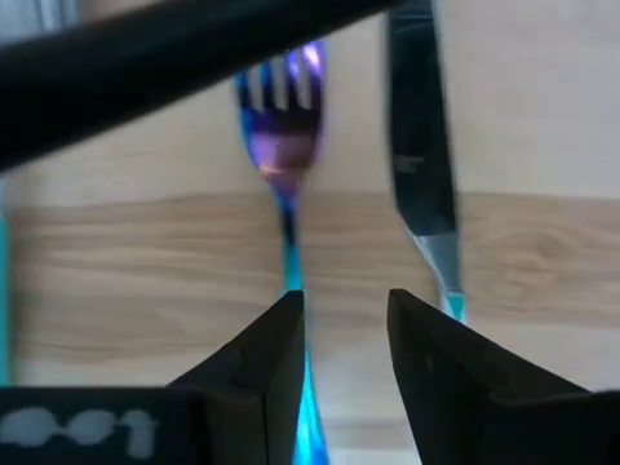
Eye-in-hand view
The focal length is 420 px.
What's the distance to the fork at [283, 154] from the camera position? approximately 12.9 cm
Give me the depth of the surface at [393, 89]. approximately 12.2 cm
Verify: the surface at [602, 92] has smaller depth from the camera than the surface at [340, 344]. yep
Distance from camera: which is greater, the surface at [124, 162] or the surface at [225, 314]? the surface at [225, 314]
